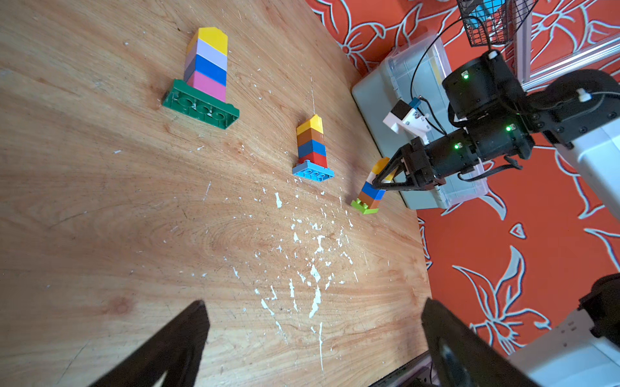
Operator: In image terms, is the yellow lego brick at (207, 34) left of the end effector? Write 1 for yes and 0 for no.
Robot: 1
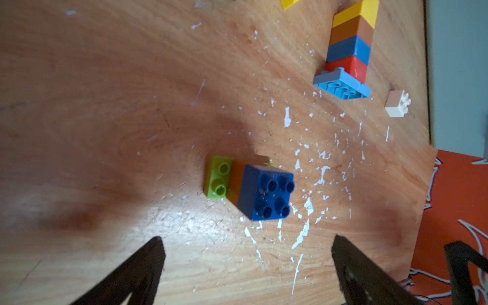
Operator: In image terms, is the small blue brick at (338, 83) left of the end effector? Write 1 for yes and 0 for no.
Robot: 0
